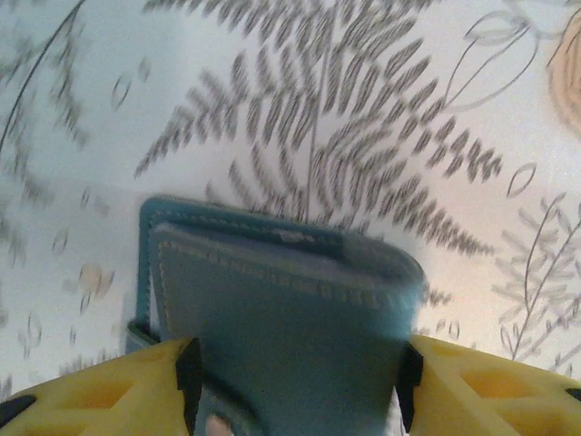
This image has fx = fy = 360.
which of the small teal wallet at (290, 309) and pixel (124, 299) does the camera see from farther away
pixel (124, 299)
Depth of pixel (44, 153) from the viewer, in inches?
4.1
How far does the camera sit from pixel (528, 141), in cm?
8.9
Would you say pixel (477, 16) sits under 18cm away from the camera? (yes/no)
Yes
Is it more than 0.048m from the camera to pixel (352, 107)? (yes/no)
Yes
